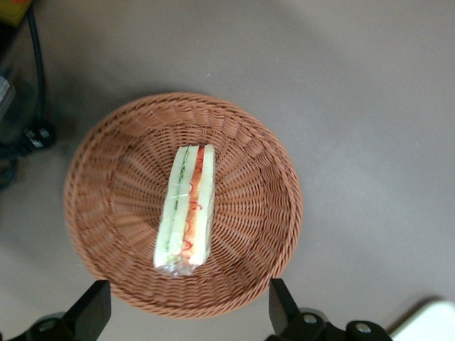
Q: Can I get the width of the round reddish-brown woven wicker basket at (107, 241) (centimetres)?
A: 28.8 cm
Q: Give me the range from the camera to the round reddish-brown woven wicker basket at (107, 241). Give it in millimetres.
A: 374 mm
